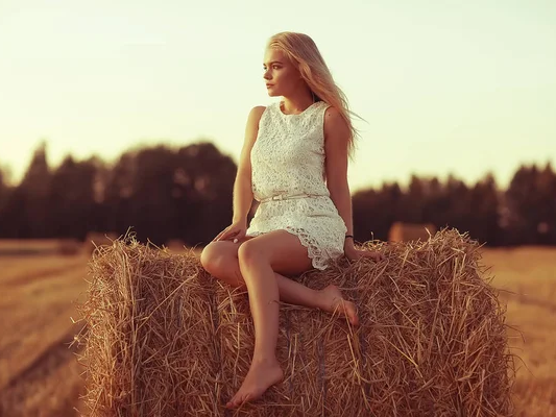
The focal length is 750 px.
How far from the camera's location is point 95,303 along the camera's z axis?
3314mm

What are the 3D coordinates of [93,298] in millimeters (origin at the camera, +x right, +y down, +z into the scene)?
(-820, 400, 3309)

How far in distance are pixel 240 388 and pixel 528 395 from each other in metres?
2.28

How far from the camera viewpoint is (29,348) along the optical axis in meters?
6.47

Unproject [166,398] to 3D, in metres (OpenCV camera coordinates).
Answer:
(-0.46, 0.78, 3.05)

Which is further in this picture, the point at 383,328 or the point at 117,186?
the point at 117,186

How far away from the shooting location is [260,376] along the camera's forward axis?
9.76 feet

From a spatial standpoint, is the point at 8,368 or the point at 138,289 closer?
the point at 138,289

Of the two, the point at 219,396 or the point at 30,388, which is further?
the point at 30,388

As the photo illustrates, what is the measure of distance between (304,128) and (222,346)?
114 cm

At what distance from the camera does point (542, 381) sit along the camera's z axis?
4841mm

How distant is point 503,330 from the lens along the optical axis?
10.7 feet

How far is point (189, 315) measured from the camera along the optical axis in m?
3.15

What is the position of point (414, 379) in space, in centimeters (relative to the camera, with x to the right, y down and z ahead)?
(58, 73, 316)

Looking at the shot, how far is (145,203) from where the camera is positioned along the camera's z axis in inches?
977

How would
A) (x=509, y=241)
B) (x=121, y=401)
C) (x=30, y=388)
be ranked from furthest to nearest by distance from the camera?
(x=509, y=241), (x=30, y=388), (x=121, y=401)

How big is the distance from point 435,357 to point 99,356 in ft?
4.69

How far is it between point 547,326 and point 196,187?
19.5 m

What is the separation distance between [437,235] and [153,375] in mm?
1455

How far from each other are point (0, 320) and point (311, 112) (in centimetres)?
568

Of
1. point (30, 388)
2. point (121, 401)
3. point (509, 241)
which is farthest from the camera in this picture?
point (509, 241)

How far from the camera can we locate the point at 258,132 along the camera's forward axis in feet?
12.4

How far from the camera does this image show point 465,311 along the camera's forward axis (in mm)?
3225
